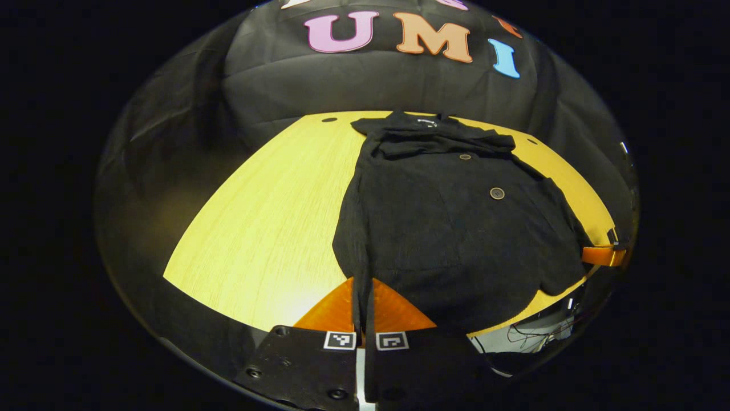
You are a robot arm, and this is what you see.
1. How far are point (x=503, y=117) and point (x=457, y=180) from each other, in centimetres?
The Euclidean distance from point (x=503, y=117) to point (x=457, y=180) measures 73.0 centimetres.
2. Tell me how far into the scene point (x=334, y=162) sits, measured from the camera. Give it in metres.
In camera coordinates, point (x=334, y=162) has a depth of 0.299 metres.
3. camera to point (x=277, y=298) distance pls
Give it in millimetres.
From the viewpoint of this photo, point (x=277, y=298) is 129 millimetres away.
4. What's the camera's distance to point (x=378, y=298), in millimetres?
The camera sees point (x=378, y=298) at a depth of 108 millimetres.
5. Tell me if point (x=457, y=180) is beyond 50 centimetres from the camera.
No.
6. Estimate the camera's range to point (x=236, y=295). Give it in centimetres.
Along the camera's viewing axis, point (x=236, y=295) is 12.5 centimetres out.
